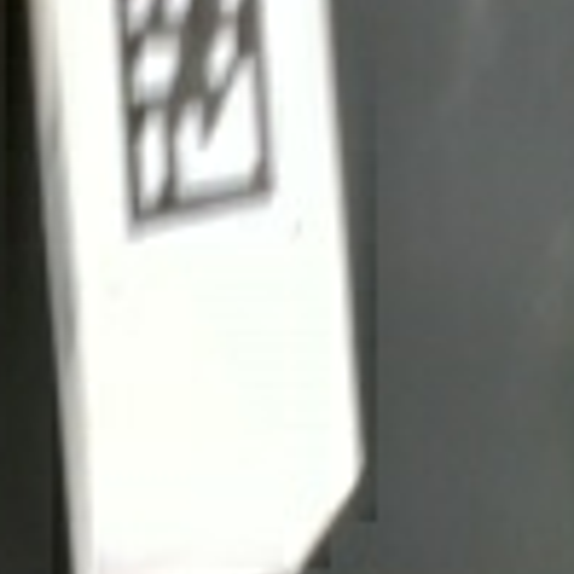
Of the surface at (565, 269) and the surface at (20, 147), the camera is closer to the surface at (20, 147).
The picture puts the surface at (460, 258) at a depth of 16.2 cm.
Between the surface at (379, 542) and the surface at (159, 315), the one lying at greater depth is the surface at (379, 542).
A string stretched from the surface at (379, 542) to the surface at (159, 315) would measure 5.7 cm.
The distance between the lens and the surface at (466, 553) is 15.9 cm.
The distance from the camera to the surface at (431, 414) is 15.9 cm.
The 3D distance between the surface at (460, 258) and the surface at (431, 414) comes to 1.6 cm.
